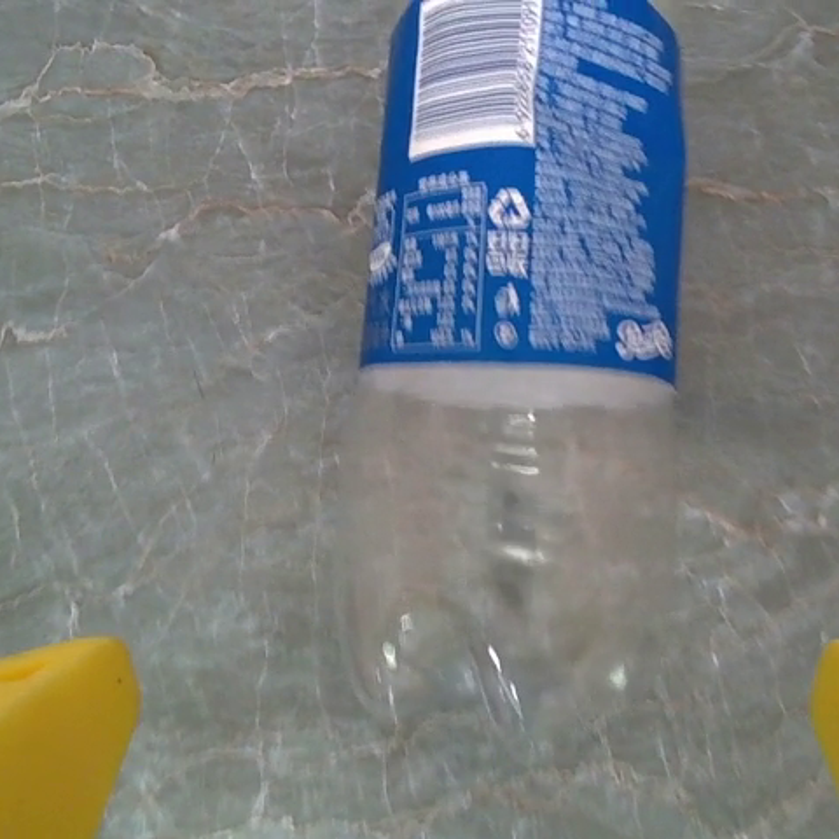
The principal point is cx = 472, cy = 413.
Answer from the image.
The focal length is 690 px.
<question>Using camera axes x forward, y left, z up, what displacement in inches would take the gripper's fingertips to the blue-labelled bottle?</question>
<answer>(2.9, -0.3, -0.2)</answer>
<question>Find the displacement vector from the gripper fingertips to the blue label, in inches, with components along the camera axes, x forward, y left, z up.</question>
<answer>(1.1, -0.4, 2.7)</answer>
